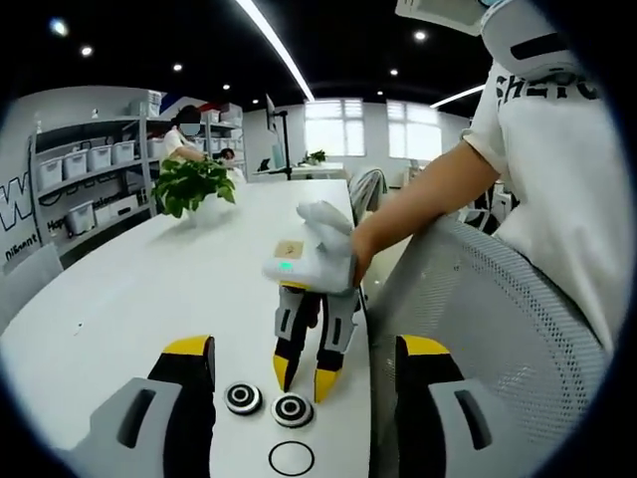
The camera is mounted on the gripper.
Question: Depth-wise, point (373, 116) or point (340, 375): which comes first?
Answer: point (340, 375)

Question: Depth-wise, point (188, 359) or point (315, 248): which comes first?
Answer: point (188, 359)

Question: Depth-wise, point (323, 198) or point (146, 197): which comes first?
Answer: point (323, 198)

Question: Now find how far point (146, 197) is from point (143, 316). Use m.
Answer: 2.391

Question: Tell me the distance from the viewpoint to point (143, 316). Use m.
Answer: 0.296

